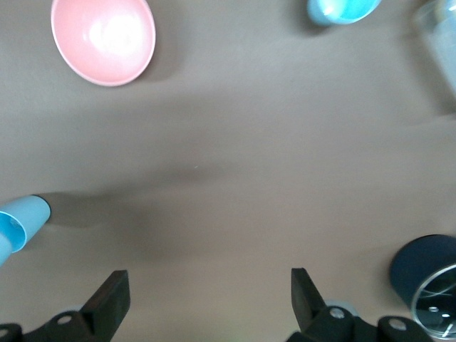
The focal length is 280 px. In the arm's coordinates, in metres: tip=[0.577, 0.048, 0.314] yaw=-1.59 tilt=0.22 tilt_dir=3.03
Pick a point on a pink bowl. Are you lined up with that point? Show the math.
Pink bowl: at (103, 37)
Spot straight below the gripper: (225, 145)
Offset right in the picture ≈ -0.174 m
Offset up in the picture ≈ 0.167 m
Picture right, in the arm's axes = (cos(yaw), sin(yaw)) = (cos(-1.59), sin(-1.59)) = (-0.019, -1.000)
Picture up, in the arm's axes = (-sin(yaw), cos(yaw)) = (1.000, -0.019)
Move = offset right * picture right + offset up * picture up = -0.174 * (-0.019, -1.000) + 0.167 * (1.000, -0.019) = (0.170, 0.171) m
Target = tip + move = (0.577, 0.048) + (0.170, 0.171) = (0.747, 0.219) m
Length of the move = sqrt(0.170^2 + 0.171^2) = 0.241 m
Lined up (within 0.02 m)? 0.241 >= 0.02, so no
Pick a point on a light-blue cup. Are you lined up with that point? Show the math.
Light-blue cup: at (325, 12)
Spot straight below the gripper: (225, 145)
Offset right in the picture ≈ 0.133 m
Offset up in the picture ≈ 0.188 m
Picture right, in the arm's axes = (cos(yaw), sin(yaw)) = (cos(-1.59), sin(-1.59)) = (-0.019, -1.000)
Picture up, in the arm's axes = (-sin(yaw), cos(yaw)) = (1.000, -0.019)
Move = offset right * picture right + offset up * picture up = 0.133 * (-0.019, -1.000) + 0.188 * (1.000, -0.019) = (0.185, -0.137) m
Target = tip + move = (0.577, 0.048) + (0.185, -0.137) = (0.762, -0.089) m
Length of the move = sqrt(0.185^2 + (-0.137)^2) = 0.230 m
Lined up (within 0.02 m)? 0.230 >= 0.02, so no
